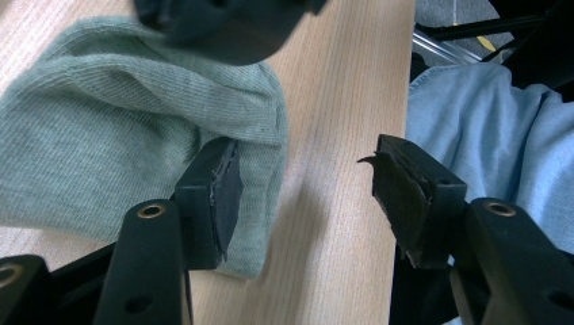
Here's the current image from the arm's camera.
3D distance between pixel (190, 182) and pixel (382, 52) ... 5.4 inches
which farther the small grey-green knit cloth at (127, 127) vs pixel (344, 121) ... pixel (344, 121)
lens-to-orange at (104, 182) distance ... orange not found
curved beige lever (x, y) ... not in this picture
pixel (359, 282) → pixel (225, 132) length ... 3.3 inches
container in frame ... no
